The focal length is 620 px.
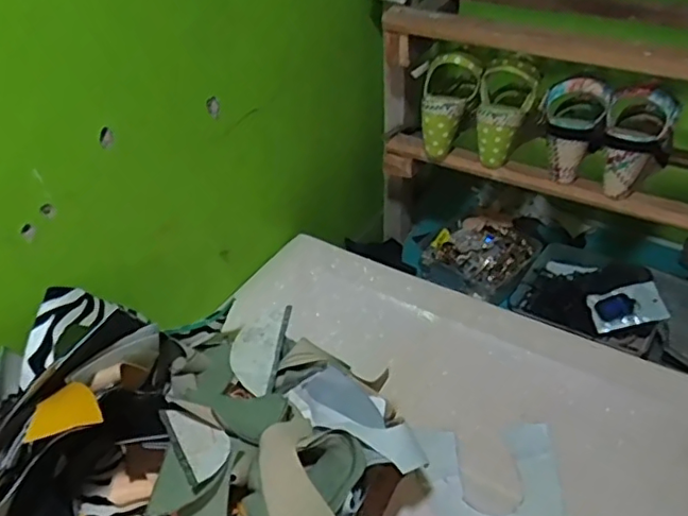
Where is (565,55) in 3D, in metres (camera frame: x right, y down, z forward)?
(0.267, -0.244, 0.753)

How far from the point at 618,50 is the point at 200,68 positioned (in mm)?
473

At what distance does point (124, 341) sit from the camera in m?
0.575

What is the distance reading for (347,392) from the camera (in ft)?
2.004

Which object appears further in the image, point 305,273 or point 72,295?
point 305,273

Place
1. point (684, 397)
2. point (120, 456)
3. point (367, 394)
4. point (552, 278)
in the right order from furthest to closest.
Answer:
point (552, 278), point (684, 397), point (367, 394), point (120, 456)

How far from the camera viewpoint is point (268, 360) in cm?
63.7

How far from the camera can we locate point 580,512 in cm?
61.6

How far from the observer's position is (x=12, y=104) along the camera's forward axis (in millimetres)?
512

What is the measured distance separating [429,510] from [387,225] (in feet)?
1.919

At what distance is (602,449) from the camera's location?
0.665m

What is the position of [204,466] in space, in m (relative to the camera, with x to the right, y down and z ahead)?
(-0.115, 0.172, 0.511)

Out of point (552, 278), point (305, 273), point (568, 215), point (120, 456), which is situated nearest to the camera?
point (120, 456)

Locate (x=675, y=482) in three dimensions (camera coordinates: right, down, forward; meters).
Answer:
(0.341, 0.231, 0.644)

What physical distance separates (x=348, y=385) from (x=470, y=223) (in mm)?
538

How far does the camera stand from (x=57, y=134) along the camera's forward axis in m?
0.553

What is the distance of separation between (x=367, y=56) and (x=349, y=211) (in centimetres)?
26.3

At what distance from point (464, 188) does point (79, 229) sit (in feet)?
2.672

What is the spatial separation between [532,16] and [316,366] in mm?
621

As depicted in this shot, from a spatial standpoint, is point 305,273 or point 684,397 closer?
point 684,397

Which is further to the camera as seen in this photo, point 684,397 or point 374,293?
point 374,293

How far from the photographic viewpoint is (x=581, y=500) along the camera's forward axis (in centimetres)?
62.4

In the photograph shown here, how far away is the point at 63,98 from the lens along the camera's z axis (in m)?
0.550
